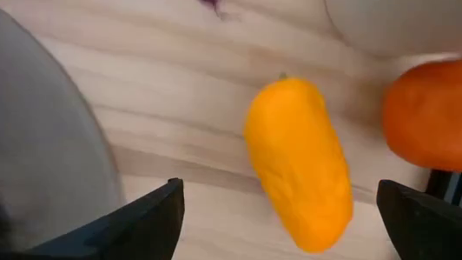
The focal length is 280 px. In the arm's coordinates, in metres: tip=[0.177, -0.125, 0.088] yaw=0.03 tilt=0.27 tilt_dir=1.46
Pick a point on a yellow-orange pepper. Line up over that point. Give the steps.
Yellow-orange pepper: pixel (300, 165)
Going straight down, the gripper lands at: (274, 167)
Error right in the image ≈ 0.015 m
Error up in the image ≈ 0.002 m
Image right, in the arm's axes = (cos(yaw), sin(yaw)) = (cos(0.03), sin(0.03)) = (1.000, 0.030)
Image up, in the arm's axes = (-sin(yaw), cos(yaw)) = (-0.030, 1.000)
Move = error right × image right + error up × image up = 0.015 × (1.000, 0.030) + 0.002 × (-0.030, 1.000) = (0.015, 0.002) m
New position = tip + move = (0.177, -0.125) + (0.015, 0.002) = (0.192, -0.123) m
Length of the move = √(0.015² + 0.002²) = 0.015 m
Lined up before moving (within 0.02 m)? 0.015 < 0.02, so yes
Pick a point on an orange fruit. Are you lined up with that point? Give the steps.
Orange fruit: pixel (453, 114)
Going straight down, the gripper lands at: (274, 167)
Error right in the image ≈ 0.097 m
Error up in the image ≈ 0.031 m
Image right, in the arm's axes = (cos(yaw), sin(yaw)) = (cos(0.03), sin(0.03)) = (1.000, 0.030)
Image up, in the arm's axes = (-sin(yaw), cos(yaw)) = (-0.030, 1.000)
Move = error right × image right + error up × image up = 0.097 × (1.000, 0.030) + 0.031 × (-0.030, 1.000) = (0.096, 0.034) m
New position = tip + move = (0.177, -0.125) + (0.096, 0.034) = (0.273, -0.091) m
Length of the move = √(0.096² + 0.034²) = 0.102 m
Lined up (within 0.02 m)? 0.102 ≥ 0.02, so no
